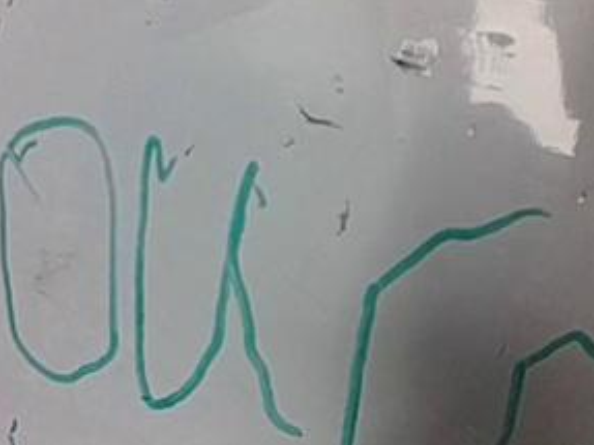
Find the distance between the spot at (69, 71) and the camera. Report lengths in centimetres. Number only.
12.5
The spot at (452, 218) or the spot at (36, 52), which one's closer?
spot at (452, 218)
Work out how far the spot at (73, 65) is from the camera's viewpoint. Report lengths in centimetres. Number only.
12.4
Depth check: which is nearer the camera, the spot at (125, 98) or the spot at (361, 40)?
spot at (361, 40)
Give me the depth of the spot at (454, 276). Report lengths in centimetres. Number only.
10.4
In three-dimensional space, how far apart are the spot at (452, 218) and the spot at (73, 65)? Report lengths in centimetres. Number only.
7.3
